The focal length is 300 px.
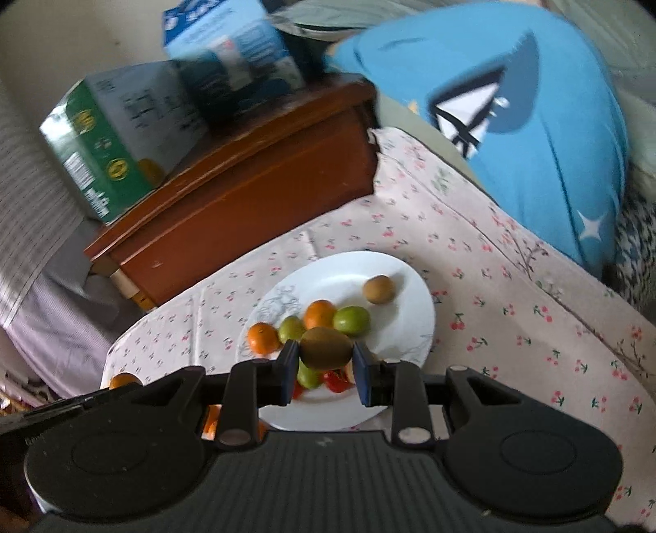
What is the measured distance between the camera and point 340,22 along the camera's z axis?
1.100ft

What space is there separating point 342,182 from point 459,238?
205mm

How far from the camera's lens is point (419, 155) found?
29.3 cm

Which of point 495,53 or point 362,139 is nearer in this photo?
point 495,53

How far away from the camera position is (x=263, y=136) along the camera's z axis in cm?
34.9

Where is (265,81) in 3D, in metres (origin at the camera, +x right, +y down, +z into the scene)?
(-0.111, -0.367, 0.487)

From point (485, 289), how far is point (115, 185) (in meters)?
0.469

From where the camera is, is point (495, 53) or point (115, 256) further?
point (115, 256)

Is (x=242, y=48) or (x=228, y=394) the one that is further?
(x=242, y=48)

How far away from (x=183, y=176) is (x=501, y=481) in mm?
417

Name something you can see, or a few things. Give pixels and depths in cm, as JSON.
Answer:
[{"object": "lone kiwi", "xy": [379, 289], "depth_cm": 28.5}]

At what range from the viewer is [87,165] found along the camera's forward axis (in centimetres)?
30.9

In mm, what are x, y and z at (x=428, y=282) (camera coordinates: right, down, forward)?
(106, 7, 298)

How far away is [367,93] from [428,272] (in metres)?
0.239

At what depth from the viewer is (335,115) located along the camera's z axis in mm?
362

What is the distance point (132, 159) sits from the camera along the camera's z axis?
0.325 meters

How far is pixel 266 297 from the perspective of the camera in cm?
36.3

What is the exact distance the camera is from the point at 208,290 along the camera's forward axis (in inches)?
17.64
